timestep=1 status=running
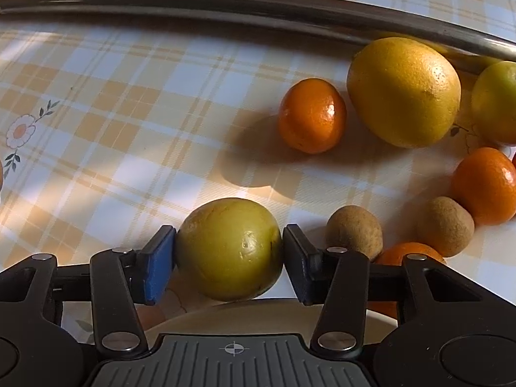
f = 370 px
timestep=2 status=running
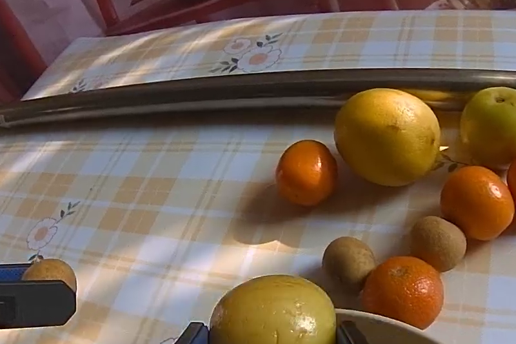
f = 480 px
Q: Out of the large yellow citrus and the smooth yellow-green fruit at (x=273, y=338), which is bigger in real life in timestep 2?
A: large yellow citrus
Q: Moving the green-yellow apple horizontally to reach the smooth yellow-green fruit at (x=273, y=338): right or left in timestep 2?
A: left
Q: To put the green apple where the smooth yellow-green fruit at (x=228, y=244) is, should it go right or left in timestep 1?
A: left
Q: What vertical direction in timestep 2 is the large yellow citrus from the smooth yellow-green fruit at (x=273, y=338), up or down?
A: up
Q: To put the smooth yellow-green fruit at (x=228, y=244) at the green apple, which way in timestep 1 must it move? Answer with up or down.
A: up
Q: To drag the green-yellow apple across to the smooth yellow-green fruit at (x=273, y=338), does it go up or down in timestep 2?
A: down
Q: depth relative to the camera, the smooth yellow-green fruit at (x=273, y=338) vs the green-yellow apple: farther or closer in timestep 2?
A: closer
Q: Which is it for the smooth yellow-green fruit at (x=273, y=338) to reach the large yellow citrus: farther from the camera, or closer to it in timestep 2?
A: farther
